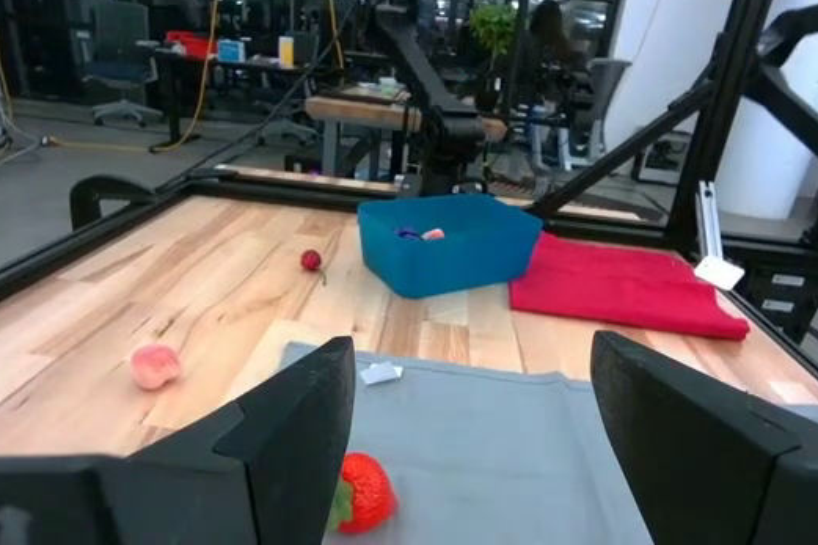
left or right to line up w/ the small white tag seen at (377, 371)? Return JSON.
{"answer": "left"}
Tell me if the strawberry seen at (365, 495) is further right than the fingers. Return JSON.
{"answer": false}
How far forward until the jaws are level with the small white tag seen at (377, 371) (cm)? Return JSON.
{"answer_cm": 24.7}
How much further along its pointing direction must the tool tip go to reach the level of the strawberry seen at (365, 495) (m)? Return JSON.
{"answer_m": 0.105}
